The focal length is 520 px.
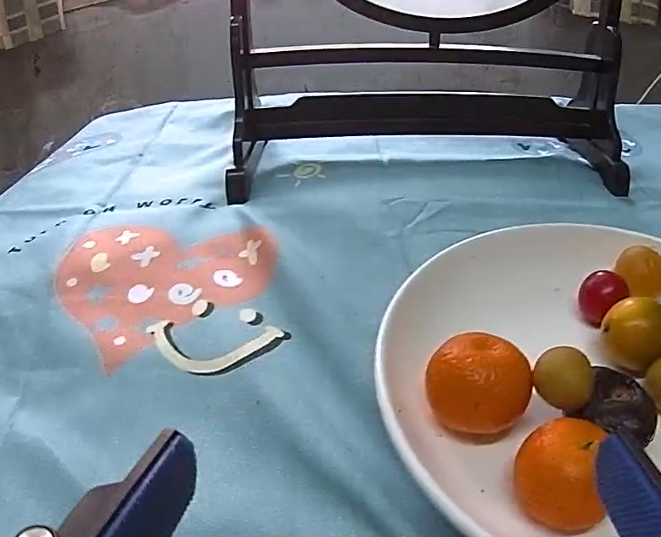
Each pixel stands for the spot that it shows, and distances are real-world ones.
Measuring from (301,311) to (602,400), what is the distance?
0.171m

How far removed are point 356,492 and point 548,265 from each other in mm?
187

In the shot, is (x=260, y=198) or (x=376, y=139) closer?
(x=260, y=198)

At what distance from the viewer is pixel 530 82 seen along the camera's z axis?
1032 mm

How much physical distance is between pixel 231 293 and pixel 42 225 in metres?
0.198

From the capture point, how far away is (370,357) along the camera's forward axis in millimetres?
268

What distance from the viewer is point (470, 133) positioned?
47.1 centimetres

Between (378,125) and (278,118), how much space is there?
0.302 ft

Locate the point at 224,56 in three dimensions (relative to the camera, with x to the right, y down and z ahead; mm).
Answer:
(-234, -447, 1035)

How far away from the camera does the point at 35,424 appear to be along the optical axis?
23.3cm

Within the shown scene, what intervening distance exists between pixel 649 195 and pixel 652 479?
1.369 ft

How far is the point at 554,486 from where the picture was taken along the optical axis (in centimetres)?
15.9

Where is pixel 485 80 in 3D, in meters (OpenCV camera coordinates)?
(0.323, -0.407, 1.038)

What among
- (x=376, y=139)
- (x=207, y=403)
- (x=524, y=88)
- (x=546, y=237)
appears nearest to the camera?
(x=207, y=403)

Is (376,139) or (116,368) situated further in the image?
(376,139)

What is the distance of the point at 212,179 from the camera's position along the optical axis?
1.510 feet

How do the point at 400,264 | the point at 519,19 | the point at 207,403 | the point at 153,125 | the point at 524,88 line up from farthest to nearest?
the point at 524,88 > the point at 153,125 > the point at 519,19 > the point at 400,264 > the point at 207,403

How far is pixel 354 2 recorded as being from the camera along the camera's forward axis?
42.3 centimetres

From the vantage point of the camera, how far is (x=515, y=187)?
0.419 m

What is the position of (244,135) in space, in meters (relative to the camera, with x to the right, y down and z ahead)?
(-0.076, -0.114, 0.439)

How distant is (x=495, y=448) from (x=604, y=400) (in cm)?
5.2

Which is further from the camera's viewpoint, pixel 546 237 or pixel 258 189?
pixel 258 189

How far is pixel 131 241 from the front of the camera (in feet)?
1.170
